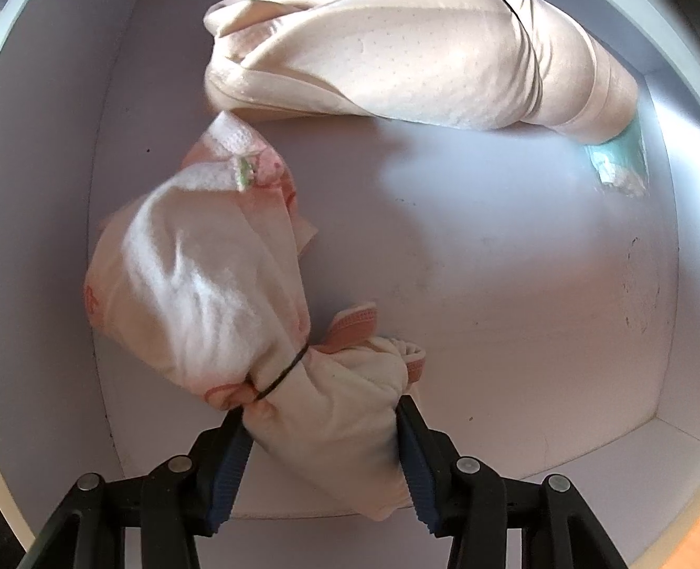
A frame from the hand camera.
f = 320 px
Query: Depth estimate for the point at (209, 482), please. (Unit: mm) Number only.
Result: 61
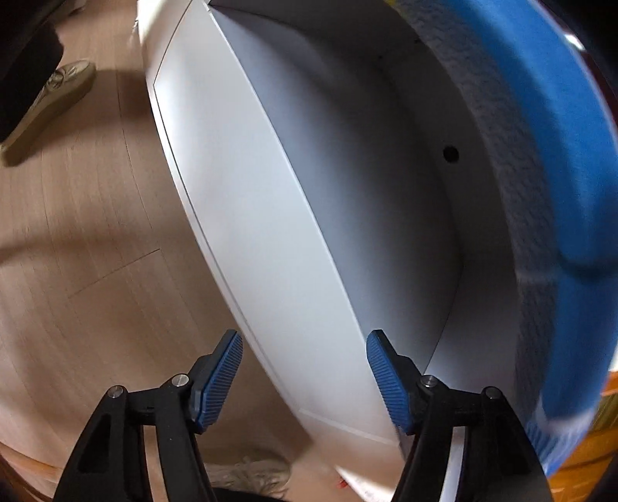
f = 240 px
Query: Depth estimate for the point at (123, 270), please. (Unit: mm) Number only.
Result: 258
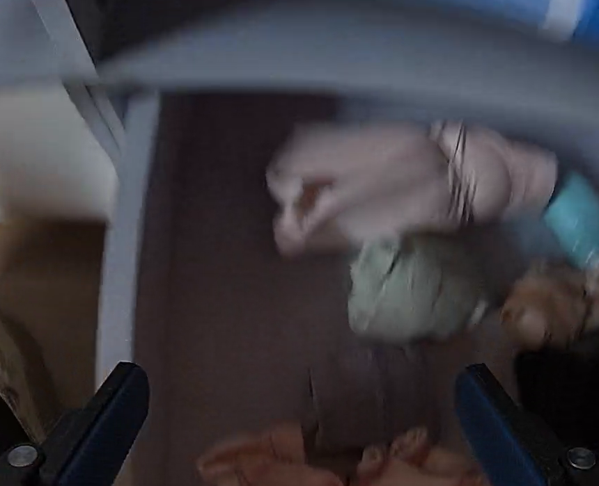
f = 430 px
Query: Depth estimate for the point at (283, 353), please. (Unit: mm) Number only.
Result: 274
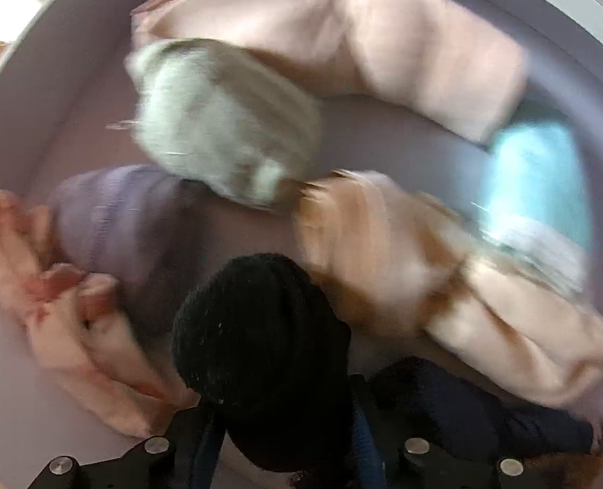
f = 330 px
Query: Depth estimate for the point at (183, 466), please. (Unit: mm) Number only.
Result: 60
